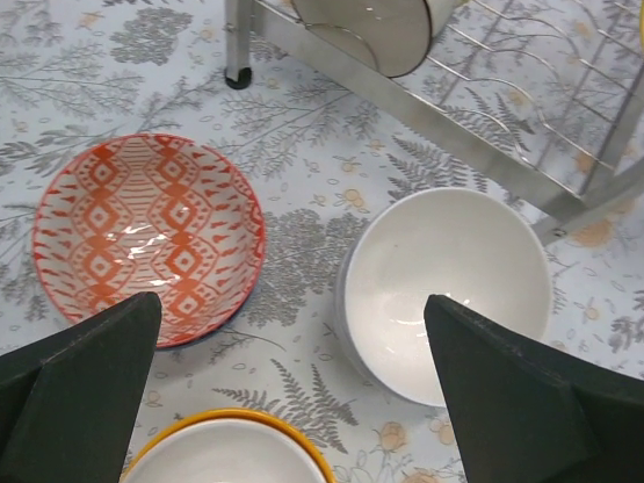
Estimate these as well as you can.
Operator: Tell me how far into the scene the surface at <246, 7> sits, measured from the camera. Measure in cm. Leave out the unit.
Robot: 29.9
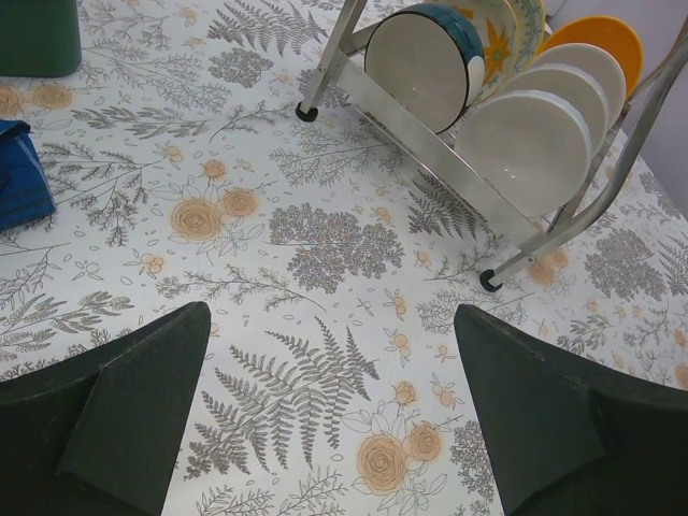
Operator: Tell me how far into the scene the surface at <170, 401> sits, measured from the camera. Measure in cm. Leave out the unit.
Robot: 11.6
